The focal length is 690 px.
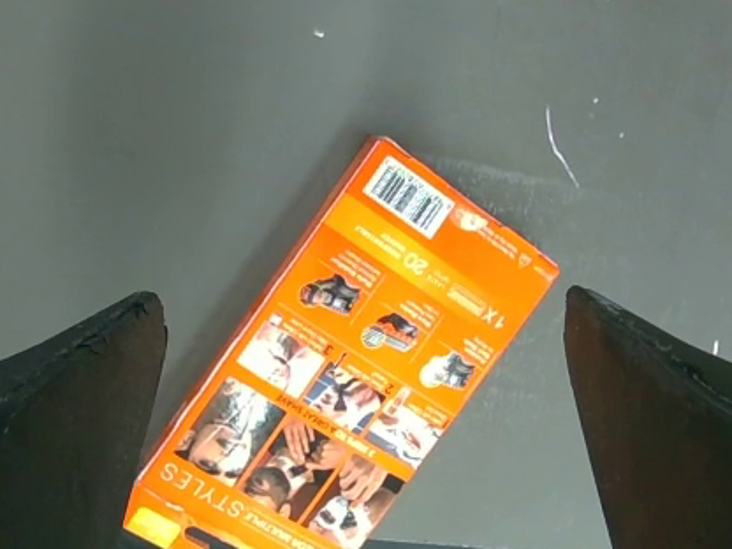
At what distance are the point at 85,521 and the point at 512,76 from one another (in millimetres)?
254

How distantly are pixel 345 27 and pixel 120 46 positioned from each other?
0.09 meters

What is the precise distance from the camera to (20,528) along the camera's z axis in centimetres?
9.0

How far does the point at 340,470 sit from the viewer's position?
0.30 meters

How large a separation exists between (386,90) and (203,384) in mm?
145

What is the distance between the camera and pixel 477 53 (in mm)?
296

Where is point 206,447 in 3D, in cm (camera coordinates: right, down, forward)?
(-6.5, 7.1, 28.7)

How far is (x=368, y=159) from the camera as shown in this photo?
273 millimetres

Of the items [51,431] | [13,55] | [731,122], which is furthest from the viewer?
[731,122]

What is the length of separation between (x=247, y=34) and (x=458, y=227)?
119mm

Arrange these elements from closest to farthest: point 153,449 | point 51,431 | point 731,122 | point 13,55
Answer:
point 51,431
point 13,55
point 153,449
point 731,122

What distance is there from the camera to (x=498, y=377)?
33.3 cm

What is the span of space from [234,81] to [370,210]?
7.8 centimetres

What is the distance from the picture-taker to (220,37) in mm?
275

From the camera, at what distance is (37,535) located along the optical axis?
9.5 centimetres

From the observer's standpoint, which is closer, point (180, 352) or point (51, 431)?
point (51, 431)

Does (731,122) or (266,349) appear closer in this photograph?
(266,349)

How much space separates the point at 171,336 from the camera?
299mm

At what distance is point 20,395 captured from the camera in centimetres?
9.0

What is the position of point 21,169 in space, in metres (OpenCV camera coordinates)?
(-0.139, -0.042, 0.273)

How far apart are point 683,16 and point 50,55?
279mm

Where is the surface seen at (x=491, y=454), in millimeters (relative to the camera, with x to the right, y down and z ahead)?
(61, 87, 341)

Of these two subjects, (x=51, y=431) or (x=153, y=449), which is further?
(x=153, y=449)
